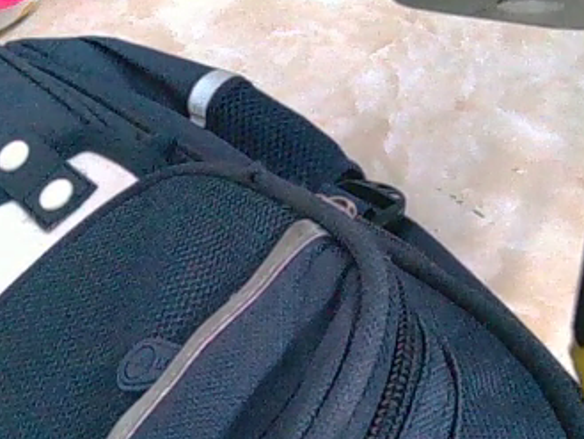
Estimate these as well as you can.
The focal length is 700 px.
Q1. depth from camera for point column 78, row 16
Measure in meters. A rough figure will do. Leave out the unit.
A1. 0.48

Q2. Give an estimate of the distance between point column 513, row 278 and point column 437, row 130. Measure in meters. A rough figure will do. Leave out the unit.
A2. 0.11

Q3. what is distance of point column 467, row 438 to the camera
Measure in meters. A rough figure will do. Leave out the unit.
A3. 0.12

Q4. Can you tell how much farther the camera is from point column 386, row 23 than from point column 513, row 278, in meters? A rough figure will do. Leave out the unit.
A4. 0.14

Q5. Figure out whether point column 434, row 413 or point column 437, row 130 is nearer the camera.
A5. point column 434, row 413

